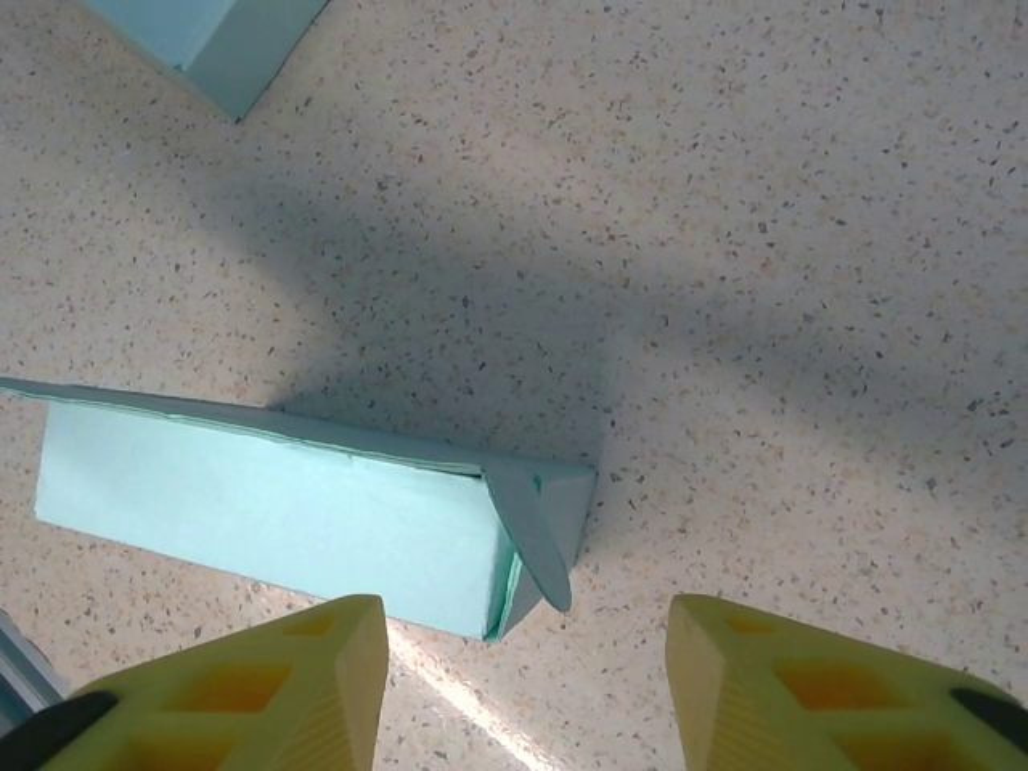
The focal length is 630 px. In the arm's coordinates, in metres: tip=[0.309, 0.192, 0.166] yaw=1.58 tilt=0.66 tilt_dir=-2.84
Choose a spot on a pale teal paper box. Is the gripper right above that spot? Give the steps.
Pale teal paper box: pixel (315, 506)
Going straight down, the gripper lands at: (571, 586)
Gap right in the picture ≈ -0.068 m
Gap up in the picture ≈ 0.018 m
Picture right, in the arm's axes = (cos(yaw), sin(yaw)) = (cos(1.58), sin(1.58)) = (-0.009, 1.000)
Picture up, in the arm's axes = (-sin(yaw), cos(yaw)) = (-1.000, -0.009)
Move = gap right × picture right + gap up × picture up = -0.068 × (-0.009, 1.000) + 0.018 × (-1.000, -0.009) = (-0.017, -0.068) m
Goal = tip + move = (0.309, 0.192) + (-0.017, -0.068) = (0.292, 0.124) m
Length of the move = √((-0.017)² + (-0.068)²) = 0.070 m
Lined up (within 0.02 m)? 0.070 ≥ 0.02, so no
